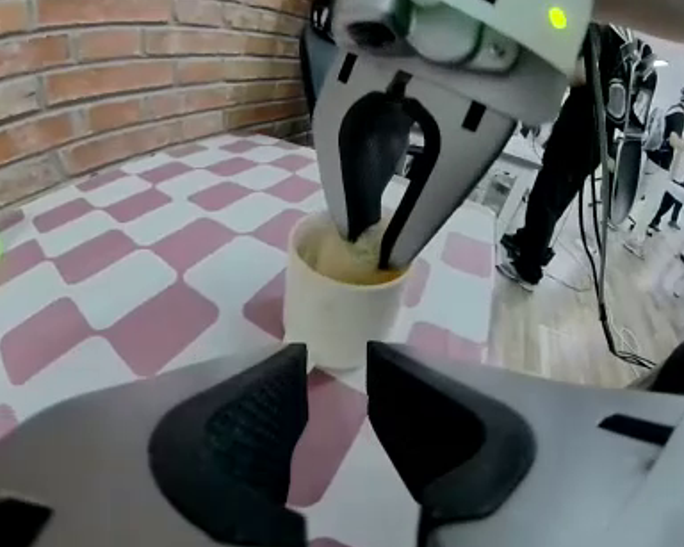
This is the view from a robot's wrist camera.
pixel of the cup:
(342, 319)
the point at (483, 369) distance from lens:
3.1 inches.
